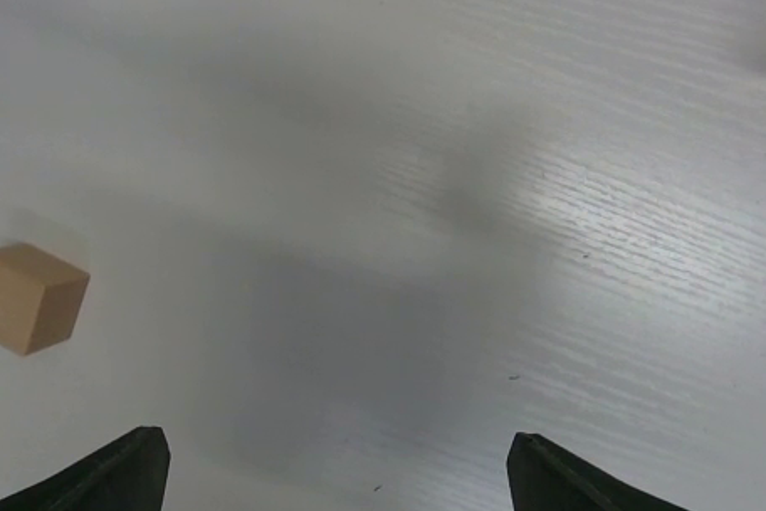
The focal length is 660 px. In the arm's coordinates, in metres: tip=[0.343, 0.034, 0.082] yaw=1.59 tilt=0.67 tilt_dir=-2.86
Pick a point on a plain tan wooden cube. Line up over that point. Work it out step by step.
Plain tan wooden cube: at (24, 295)
Where the gripper would land: (387, 359)
Gap right in the image: about -0.126 m
Gap up in the image: about 0.024 m
Image right, in the arm's axes = (cos(yaw), sin(yaw)) = (cos(1.59), sin(1.59)) = (-0.019, 1.000)
Image up, in the arm's axes = (-sin(yaw), cos(yaw)) = (-1.000, -0.019)
Move = gap right * image right + gap up * image up = -0.126 * (-0.019, 1.000) + 0.024 * (-1.000, -0.019) = (-0.022, -0.126) m
New position = tip + move = (0.343, 0.034) + (-0.022, -0.126) = (0.321, -0.092) m
Distance to move = sqrt((-0.022)^2 + (-0.126)^2) = 0.128 m
Lined up before the move (within 0.02 m)? 0.128 >= 0.02, so no
